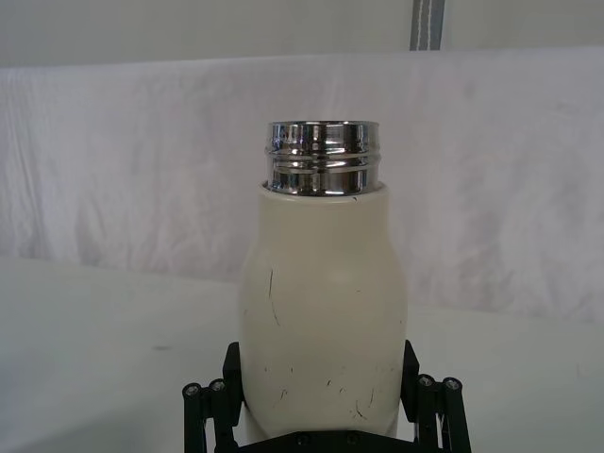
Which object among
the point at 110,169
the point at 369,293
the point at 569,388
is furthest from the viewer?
the point at 110,169

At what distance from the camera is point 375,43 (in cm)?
66.1

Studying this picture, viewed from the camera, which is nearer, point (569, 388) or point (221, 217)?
point (569, 388)

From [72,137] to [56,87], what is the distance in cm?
7.8

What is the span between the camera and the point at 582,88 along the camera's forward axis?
0.42 meters

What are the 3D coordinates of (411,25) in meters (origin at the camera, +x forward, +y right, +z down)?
(0.633, 0.180, -0.355)

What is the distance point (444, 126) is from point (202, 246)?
0.39m

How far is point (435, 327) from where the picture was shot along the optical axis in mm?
415

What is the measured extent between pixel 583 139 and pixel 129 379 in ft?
1.81

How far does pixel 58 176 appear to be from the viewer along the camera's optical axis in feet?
2.05

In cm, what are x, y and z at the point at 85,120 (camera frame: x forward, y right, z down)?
(58.3, -34.9, -17.8)

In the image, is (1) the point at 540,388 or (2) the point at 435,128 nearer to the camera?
(1) the point at 540,388

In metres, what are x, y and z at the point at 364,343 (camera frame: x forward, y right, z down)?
(0.130, 0.021, 0.039)

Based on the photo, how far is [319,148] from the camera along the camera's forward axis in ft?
0.40

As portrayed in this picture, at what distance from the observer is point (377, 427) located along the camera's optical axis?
5.59 inches

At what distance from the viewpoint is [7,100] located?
0.61m

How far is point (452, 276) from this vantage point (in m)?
0.51

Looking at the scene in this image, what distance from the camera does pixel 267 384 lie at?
0.14 metres

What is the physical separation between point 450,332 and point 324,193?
0.34 meters

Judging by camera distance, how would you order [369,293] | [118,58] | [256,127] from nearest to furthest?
[369,293] → [256,127] → [118,58]

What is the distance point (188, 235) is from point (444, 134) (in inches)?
15.93

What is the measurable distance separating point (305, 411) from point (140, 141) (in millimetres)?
543

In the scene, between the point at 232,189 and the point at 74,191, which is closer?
the point at 232,189
